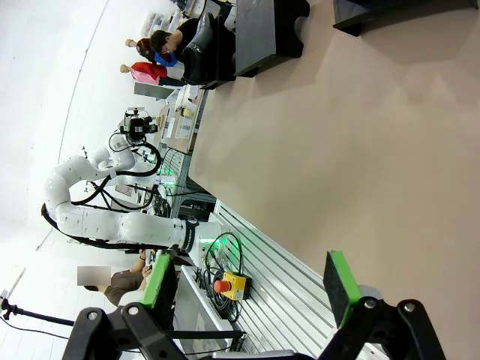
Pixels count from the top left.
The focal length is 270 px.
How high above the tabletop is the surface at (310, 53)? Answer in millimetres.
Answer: 0 millimeters
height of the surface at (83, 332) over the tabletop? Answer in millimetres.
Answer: 292 millimeters
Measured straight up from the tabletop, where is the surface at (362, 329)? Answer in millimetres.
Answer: 199 millimeters
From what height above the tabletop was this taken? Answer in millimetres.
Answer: 283 millimeters
